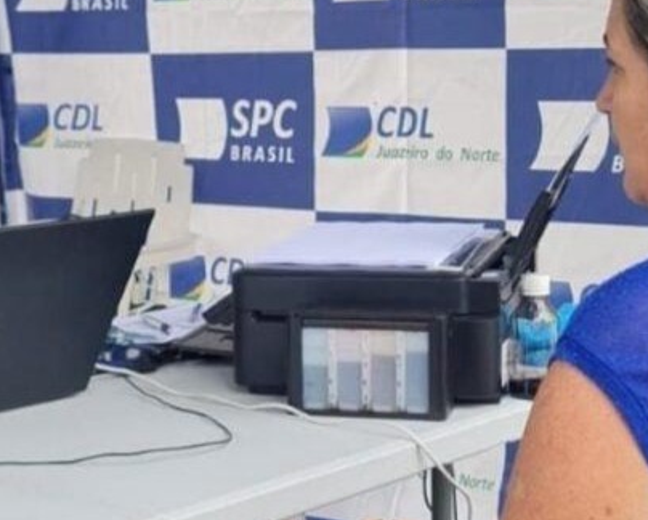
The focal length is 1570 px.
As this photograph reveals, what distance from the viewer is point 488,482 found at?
3.14m

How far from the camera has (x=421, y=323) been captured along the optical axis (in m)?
1.68

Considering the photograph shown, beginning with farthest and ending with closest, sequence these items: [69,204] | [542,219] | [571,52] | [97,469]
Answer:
[69,204], [571,52], [542,219], [97,469]

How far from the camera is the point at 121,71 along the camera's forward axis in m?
3.67

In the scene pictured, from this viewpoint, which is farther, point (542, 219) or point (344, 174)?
point (344, 174)

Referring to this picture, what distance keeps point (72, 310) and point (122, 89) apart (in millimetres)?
2033

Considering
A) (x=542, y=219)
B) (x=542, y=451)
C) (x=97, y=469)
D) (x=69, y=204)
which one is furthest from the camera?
(x=69, y=204)

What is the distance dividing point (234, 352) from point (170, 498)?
16.6 inches

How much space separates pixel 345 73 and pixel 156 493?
1957 millimetres

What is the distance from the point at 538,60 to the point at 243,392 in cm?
140

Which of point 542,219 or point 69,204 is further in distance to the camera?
point 69,204

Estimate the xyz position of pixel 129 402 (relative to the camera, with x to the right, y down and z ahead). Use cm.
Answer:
(-22, 16, 177)

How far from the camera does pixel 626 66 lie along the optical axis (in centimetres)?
112

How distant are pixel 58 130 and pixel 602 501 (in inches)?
118

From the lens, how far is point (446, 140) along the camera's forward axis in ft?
10.3

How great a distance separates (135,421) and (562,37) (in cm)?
157

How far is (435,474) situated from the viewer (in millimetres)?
1817

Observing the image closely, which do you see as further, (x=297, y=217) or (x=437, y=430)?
(x=297, y=217)

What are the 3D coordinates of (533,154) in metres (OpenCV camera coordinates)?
(0.40, -0.20, 3.04)

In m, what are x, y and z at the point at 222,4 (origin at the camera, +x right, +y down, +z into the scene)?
(-0.23, -0.57, 3.45)

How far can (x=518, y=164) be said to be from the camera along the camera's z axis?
10.0 ft

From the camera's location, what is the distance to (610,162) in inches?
116

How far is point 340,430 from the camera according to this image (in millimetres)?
1660
